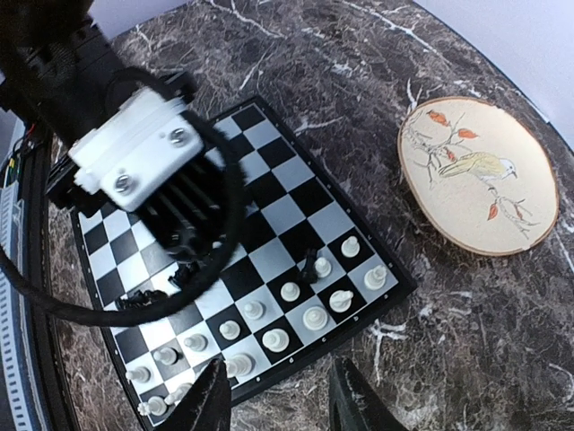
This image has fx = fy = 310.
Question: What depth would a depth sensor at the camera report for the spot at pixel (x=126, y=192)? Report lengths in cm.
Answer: Around 9.6 centimeters.

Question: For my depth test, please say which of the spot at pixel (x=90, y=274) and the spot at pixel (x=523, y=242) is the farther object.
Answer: The spot at pixel (x=90, y=274).

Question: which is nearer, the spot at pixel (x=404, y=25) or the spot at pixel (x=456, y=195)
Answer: The spot at pixel (x=456, y=195).

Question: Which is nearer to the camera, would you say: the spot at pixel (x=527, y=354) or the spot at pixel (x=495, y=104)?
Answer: The spot at pixel (x=527, y=354).

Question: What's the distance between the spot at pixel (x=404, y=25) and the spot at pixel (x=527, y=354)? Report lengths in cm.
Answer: Around 50.2 centimeters.

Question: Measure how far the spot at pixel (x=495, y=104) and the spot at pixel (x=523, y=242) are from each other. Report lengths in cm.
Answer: Around 21.3 centimeters.

